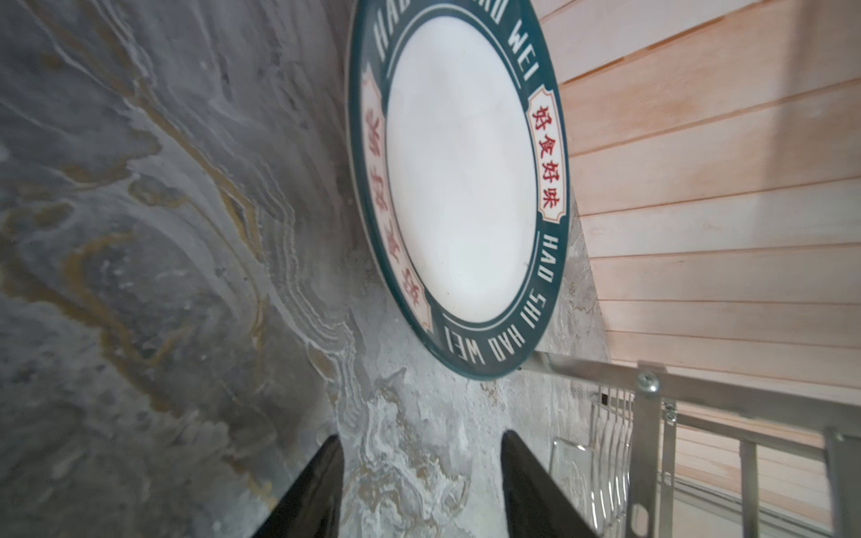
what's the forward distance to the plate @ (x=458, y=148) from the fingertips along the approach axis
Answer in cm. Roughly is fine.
11

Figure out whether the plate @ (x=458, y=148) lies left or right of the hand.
right

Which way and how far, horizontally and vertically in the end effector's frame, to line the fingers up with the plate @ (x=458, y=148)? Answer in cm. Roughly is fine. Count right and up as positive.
[2, 7]

